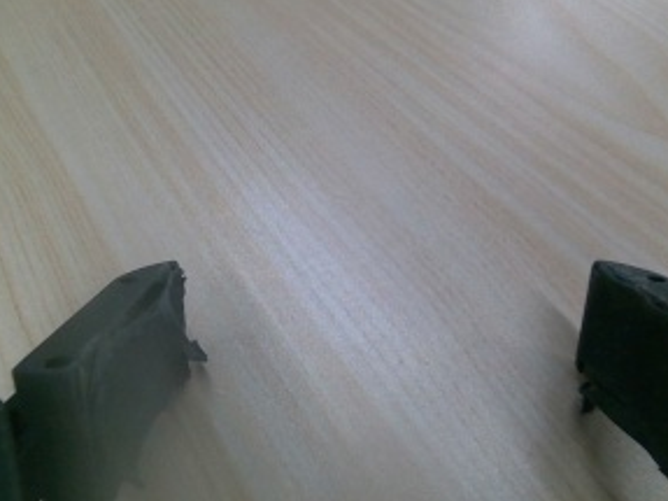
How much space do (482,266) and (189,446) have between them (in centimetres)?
7.2

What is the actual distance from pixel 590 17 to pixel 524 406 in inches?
4.89

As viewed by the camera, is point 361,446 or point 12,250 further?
point 12,250

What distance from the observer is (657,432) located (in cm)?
6.8

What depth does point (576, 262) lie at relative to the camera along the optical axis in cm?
11.4

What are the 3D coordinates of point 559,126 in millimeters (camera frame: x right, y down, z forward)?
(60, -33, 134)

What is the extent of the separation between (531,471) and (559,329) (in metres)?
0.030

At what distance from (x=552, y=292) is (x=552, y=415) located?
27 mm

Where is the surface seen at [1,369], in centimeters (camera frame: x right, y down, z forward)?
(-6.9, 2.5, 10.4)

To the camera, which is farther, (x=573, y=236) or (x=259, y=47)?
(x=259, y=47)

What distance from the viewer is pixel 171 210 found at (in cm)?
12.3

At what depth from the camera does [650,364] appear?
6.9 centimetres

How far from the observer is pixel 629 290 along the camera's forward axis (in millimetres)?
74

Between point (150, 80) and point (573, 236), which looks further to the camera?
point (150, 80)

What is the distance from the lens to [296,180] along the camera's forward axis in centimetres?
12.6

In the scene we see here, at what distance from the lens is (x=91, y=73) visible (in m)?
0.147

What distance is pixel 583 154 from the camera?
0.424 ft

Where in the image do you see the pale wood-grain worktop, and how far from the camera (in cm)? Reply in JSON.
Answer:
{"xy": [368, 131], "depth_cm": 13.4}
